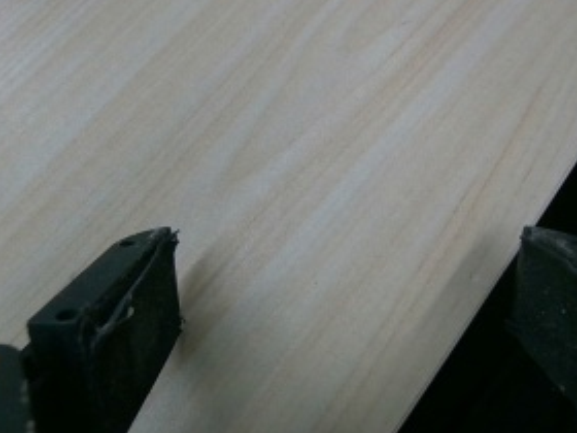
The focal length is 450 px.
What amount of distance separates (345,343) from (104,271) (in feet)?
0.18

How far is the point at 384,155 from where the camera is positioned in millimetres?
113

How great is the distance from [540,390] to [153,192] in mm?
100

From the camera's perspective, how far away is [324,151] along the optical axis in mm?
115

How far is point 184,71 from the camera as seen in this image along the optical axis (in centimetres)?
12.7

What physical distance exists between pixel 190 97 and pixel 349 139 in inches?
1.77

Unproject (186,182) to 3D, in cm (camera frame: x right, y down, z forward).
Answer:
(-2.6, -0.9, 11.6)

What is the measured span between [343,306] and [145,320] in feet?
0.15

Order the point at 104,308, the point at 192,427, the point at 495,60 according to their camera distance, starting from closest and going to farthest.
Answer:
the point at 104,308 → the point at 192,427 → the point at 495,60

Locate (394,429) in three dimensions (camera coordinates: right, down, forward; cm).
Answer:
(2.2, 4.5, 9.3)

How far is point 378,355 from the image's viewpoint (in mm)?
98

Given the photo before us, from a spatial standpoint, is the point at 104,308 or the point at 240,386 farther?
the point at 240,386

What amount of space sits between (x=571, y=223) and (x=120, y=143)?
11.6 cm

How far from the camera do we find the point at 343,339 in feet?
0.33

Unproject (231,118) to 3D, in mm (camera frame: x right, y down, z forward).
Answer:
(-15, -26, 121)

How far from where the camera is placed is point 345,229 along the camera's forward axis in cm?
10.8

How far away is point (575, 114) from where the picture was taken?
0.11 metres

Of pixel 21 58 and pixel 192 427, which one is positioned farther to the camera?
pixel 21 58

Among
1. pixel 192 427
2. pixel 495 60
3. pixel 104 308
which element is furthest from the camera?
pixel 495 60

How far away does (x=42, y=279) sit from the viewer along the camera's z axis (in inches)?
4.36

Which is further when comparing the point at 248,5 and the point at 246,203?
the point at 248,5

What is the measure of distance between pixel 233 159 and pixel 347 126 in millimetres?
31

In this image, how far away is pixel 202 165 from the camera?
0.12 m
